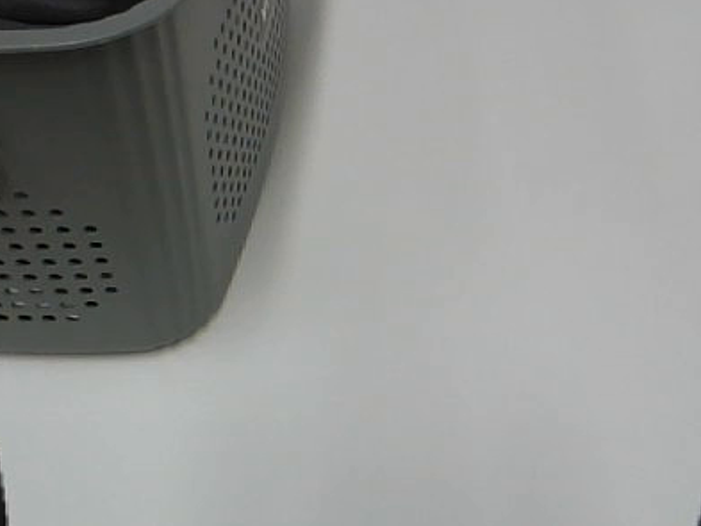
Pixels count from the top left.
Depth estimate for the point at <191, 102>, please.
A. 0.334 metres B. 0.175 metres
A
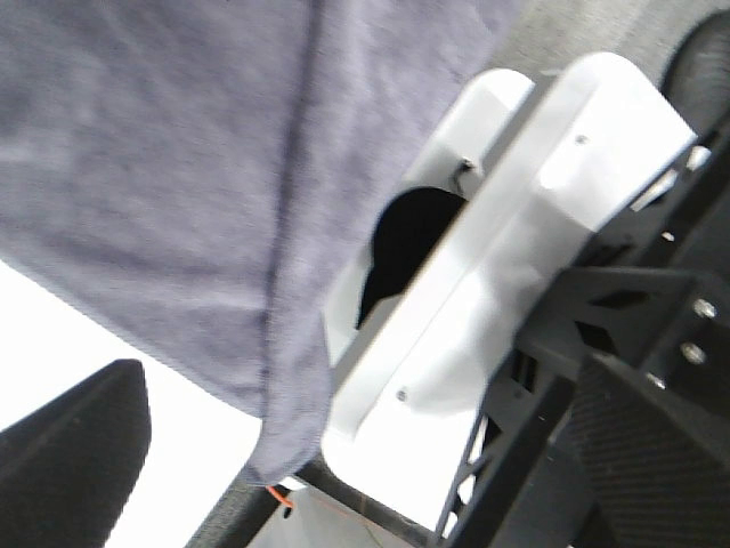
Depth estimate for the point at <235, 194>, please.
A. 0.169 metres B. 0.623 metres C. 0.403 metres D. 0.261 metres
D
